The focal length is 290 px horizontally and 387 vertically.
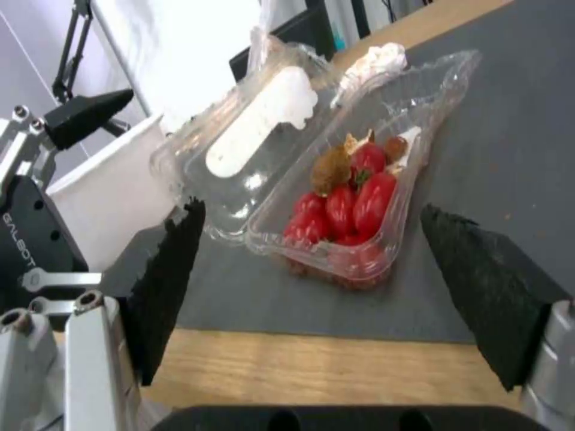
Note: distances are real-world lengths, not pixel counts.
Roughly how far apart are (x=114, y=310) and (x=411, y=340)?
12.0 cm

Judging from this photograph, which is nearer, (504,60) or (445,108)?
(445,108)

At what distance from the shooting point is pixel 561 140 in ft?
0.564

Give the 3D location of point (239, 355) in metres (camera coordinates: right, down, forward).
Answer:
(-0.030, 0.067, 0.178)

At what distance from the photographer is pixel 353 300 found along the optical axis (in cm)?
16.4

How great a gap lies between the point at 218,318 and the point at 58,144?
0.152 m

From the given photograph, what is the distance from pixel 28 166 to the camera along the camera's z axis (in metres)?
0.193

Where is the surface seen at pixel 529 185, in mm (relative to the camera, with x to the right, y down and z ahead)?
(135, -11, 161)

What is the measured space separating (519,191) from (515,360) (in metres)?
0.114

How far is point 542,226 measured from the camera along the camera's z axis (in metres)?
0.140

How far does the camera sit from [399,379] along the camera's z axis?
4.97 inches

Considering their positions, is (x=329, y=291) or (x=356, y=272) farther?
(x=329, y=291)

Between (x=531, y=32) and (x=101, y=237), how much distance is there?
49.1 cm

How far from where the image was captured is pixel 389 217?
155mm

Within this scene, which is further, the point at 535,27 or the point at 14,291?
the point at 535,27

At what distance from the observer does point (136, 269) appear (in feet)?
0.277

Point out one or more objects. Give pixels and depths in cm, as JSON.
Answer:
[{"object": "tray", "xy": [335, 197], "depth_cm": 18.4}]

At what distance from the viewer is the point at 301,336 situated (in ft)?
0.542
